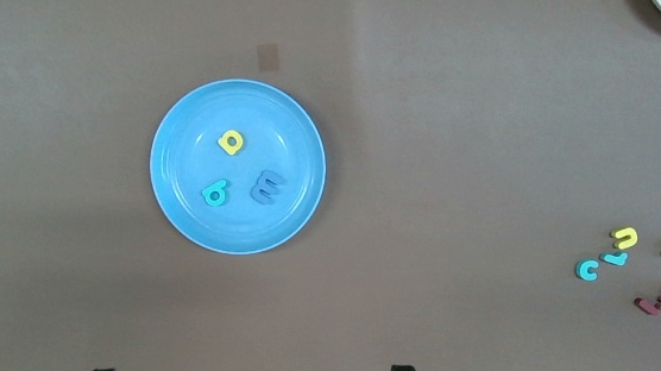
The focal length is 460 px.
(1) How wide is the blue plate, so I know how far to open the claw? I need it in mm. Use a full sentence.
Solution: From the image, the width of the blue plate is estimated at 198 mm.
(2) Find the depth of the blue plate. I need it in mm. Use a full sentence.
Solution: From the viewpoint of this photo, the blue plate is 539 mm away.
